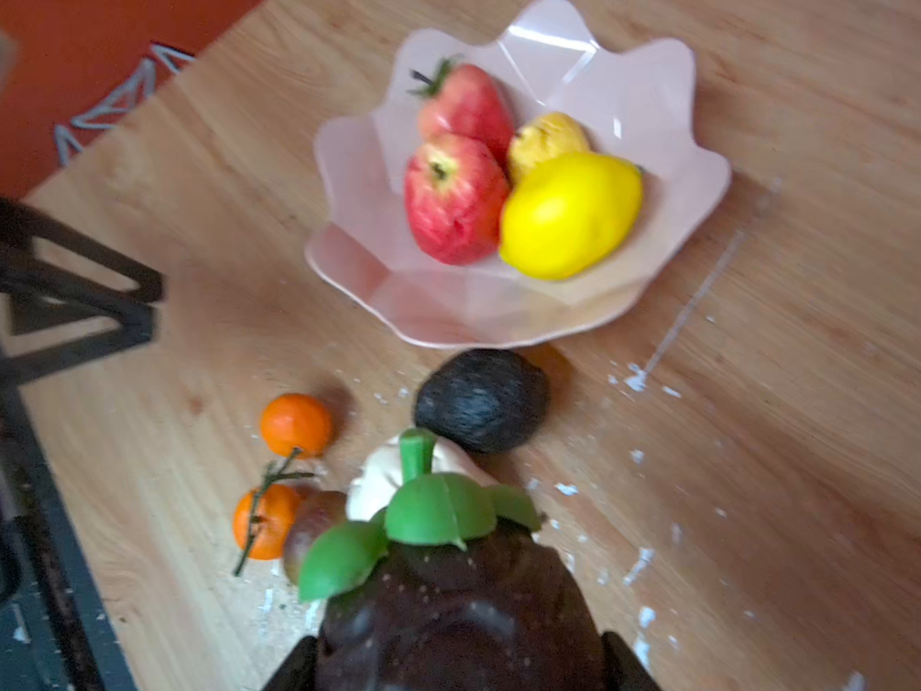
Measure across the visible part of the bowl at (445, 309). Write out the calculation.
True span ≈ 24.4 cm
Opposite edges: (318, 229), (693, 130)
Span in pixels = sqrt((693 - 318)^2 + (229 - 130)^2) = 388 px
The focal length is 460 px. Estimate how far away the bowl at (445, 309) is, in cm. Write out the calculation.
Depth = focal length * true span / span in pixels = 460 * 24.4 / 388 = 28.9 cm
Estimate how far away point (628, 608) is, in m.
0.246
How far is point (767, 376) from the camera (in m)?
0.271
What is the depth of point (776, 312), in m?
0.283
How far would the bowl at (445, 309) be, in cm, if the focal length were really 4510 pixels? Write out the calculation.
Depth = focal length * true span / span in pixels = 4510 * 24.4 / 388 = 283.6 cm
